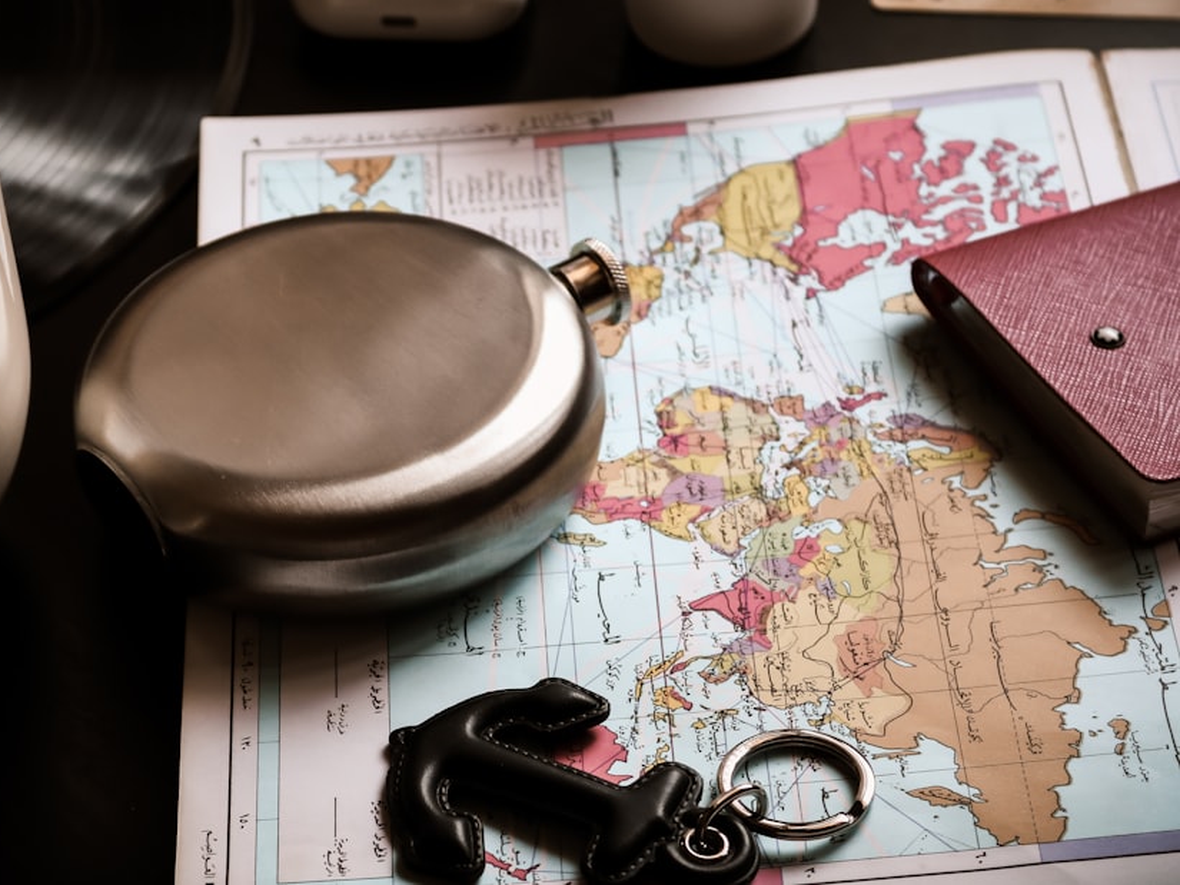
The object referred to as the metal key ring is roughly 30 millimetres long.
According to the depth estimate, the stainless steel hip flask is 434 millimetres from the camera.
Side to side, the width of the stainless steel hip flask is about 105 millimetres.
